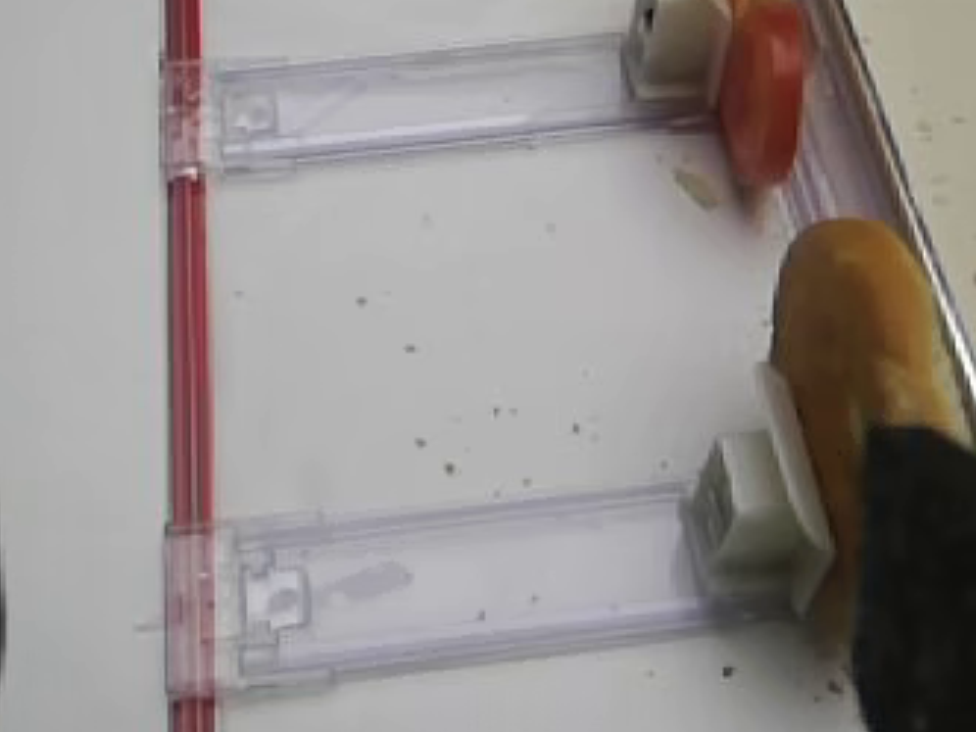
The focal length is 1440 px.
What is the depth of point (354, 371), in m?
0.362
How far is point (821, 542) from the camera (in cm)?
28.5
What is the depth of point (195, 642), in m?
0.325
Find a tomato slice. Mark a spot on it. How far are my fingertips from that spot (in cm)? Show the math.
Where the fingertips would meet: at (430, 532), depth ≈ 12.1 cm
Tomato slice: at (762, 69), depth ≈ 35.0 cm
Ahead = object depth - fingertip depth = 35.0 - 12.1 = 22.9 cm
Right of the fingertips ≈ 8.3 cm
Down from the fingertips ≈ -6.0 cm
Straight-line distance = √(ahead² + right² + down²) = √(22.9² + 8.3² + (-6.0)²) = 25.1 cm
